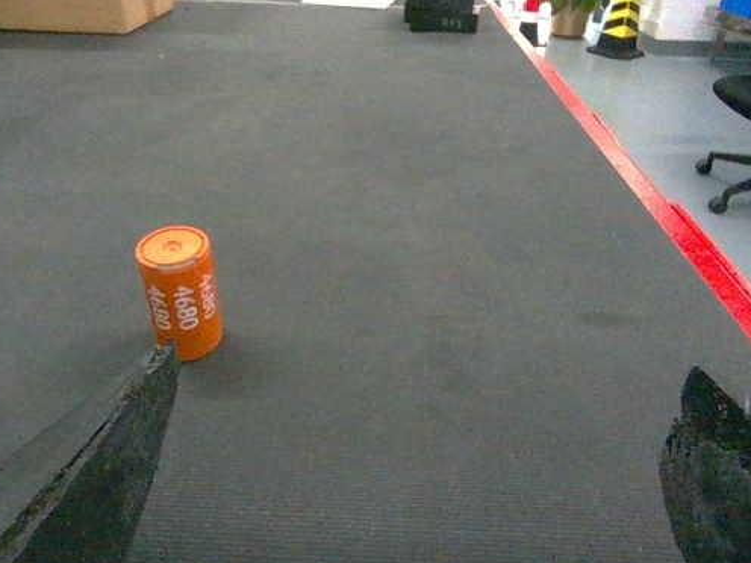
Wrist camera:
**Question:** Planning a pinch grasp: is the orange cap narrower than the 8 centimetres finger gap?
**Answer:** Yes

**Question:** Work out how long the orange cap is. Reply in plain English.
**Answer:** 9.2 centimetres or so.

